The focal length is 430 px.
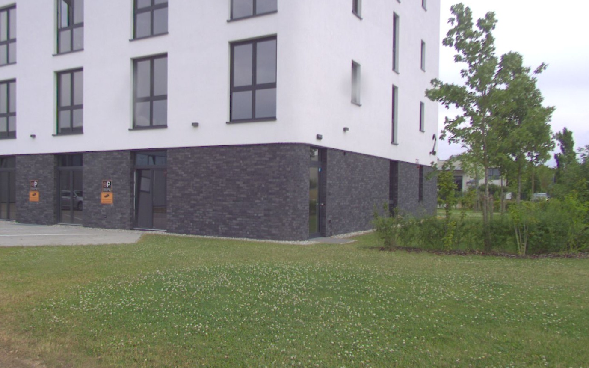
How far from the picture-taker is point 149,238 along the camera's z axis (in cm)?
1314

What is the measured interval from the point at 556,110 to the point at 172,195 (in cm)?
1122

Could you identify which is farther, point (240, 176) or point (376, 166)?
point (376, 166)

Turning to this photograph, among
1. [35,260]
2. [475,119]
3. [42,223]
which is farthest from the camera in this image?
[42,223]

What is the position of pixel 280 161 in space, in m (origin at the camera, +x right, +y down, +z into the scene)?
(-0.44, -0.66, 12.87)

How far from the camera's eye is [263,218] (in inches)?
513

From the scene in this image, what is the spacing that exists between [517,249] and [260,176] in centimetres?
707

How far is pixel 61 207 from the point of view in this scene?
659 inches

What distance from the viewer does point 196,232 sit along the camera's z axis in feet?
45.5

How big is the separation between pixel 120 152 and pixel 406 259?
10.9 meters

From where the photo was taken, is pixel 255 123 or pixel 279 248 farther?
pixel 255 123

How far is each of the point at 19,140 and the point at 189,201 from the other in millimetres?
9189

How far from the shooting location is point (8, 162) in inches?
708

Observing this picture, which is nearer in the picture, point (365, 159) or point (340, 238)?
point (340, 238)

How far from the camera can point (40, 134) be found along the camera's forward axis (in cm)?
1669

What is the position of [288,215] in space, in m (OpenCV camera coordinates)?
(-0.21, 0.93, 12.78)

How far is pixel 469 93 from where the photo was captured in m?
11.7

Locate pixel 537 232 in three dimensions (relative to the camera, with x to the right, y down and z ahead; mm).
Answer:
(5265, 1053, 10031)

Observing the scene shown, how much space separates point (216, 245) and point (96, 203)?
6.74 m

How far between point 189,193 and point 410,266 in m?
8.13

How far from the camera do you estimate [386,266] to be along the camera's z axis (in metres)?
8.30

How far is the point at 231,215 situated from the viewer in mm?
13412

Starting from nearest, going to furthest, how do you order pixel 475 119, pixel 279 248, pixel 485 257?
1. pixel 485 257
2. pixel 279 248
3. pixel 475 119
